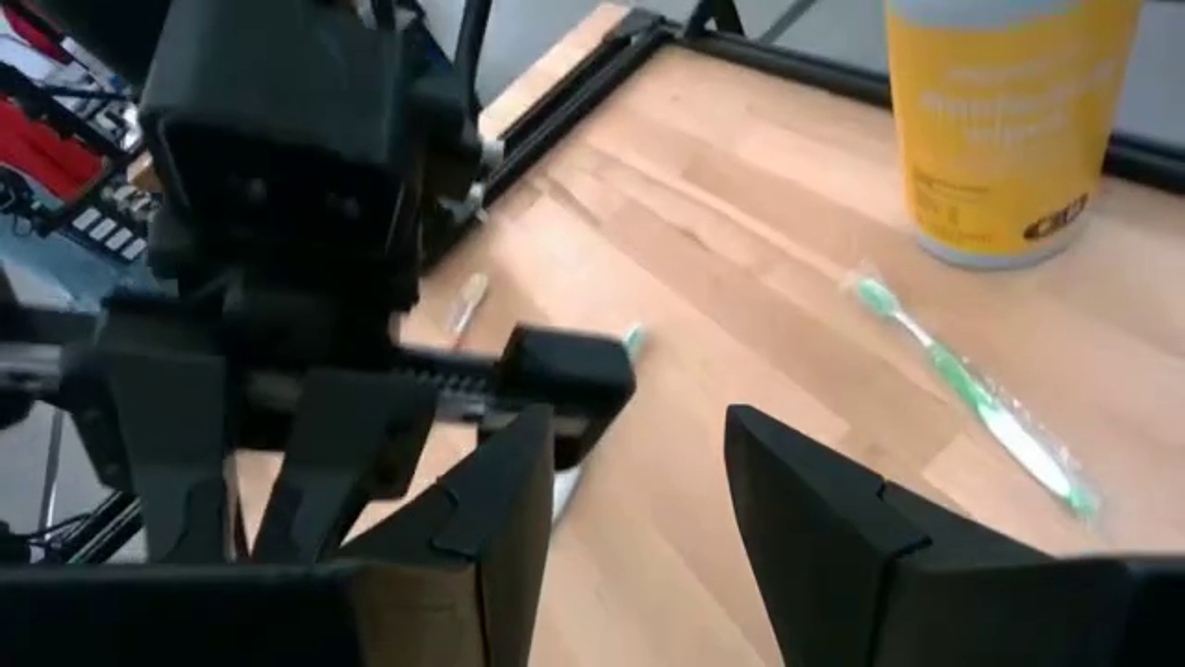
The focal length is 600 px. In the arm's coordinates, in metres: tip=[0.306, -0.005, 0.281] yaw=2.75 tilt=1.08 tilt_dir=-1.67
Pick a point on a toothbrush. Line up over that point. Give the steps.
Toothbrush: at (1002, 419)
Spot straight below the gripper: (873, 660)
Gap right in the picture ≈ 0.103 m
Gap up in the picture ≈ 0.116 m
Picture right, in the arm's axes = (cos(yaw), sin(yaw)) = (cos(2.75), sin(2.75)) = (-0.924, 0.382)
Picture up, in the arm's axes = (-sin(yaw), cos(yaw)) = (-0.382, -0.924)
Move = gap right × picture right + gap up × picture up = 0.103 × (-0.924, 0.382) + 0.116 × (-0.382, -0.924) = (-0.139, -0.068) m
Target = tip + move = (0.306, -0.005) + (-0.139, -0.068) = (0.167, -0.073) m
Length of the move = √((-0.139)² + (-0.068)²) = 0.155 m
Lined up to begin with (within 0.02 m)? 0.155 ≥ 0.02, so no
